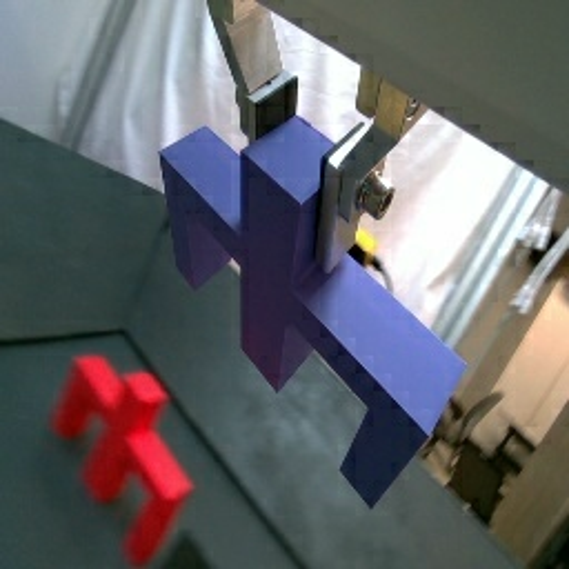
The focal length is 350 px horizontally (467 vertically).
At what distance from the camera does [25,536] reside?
28.8 cm

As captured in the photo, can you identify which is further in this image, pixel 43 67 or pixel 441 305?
pixel 43 67

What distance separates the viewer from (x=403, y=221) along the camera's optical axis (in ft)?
2.173

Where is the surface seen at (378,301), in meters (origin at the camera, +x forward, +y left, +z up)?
(0.140, -0.041, -0.004)

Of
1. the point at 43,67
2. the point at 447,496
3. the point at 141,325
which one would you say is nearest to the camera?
the point at 447,496

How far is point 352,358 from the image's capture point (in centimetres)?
12.8

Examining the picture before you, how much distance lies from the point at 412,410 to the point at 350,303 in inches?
1.48

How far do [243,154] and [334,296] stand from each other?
0.177ft

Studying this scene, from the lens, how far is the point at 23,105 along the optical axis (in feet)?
2.831

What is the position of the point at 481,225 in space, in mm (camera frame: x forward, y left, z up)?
(619, -364, 83)

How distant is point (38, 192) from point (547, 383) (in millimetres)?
4172

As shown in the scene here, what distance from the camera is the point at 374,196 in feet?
0.352

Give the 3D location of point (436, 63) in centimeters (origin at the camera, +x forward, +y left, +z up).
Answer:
(6.2, -2.8, 3.0)

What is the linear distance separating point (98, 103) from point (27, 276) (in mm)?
608

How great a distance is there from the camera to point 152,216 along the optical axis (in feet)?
2.149

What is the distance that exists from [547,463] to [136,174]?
2594 millimetres

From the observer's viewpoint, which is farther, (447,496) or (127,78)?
(127,78)

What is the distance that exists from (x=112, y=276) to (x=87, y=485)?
0.277 meters

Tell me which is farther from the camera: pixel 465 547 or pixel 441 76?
pixel 465 547

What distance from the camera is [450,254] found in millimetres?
630

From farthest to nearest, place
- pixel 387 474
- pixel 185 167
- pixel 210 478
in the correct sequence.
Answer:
pixel 210 478 > pixel 185 167 > pixel 387 474

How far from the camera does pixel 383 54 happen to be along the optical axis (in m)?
0.069

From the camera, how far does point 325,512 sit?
1.575 ft
